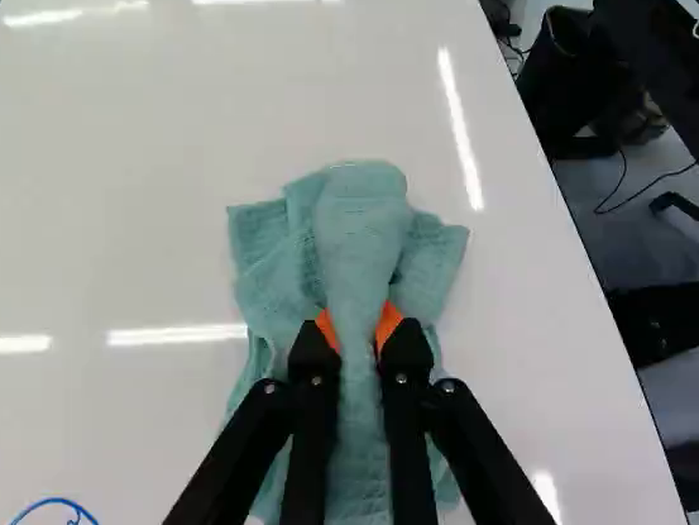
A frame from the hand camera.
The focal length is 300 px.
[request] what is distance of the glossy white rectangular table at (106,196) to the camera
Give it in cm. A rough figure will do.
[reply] 26cm
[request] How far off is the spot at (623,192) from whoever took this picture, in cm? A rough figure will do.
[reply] 117cm
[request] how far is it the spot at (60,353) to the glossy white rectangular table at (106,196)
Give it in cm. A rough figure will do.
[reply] 13cm
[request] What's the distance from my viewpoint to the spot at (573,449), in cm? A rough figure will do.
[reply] 19cm
